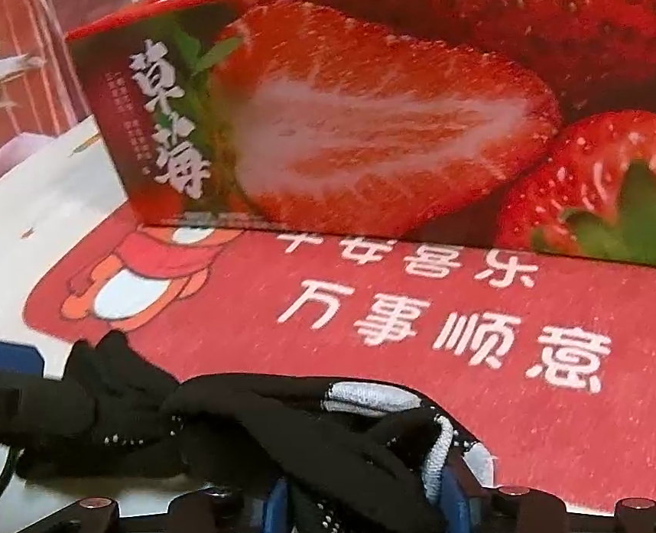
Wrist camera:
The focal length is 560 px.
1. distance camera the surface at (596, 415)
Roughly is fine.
~0.17 m.
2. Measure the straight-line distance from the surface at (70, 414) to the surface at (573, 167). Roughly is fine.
~0.20 m.
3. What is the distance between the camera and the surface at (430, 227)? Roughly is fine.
~0.26 m.
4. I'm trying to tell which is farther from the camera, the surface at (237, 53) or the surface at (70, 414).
The surface at (237, 53).
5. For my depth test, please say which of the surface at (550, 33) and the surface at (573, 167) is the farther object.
The surface at (573, 167).
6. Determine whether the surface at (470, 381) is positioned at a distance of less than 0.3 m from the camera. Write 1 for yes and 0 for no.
1
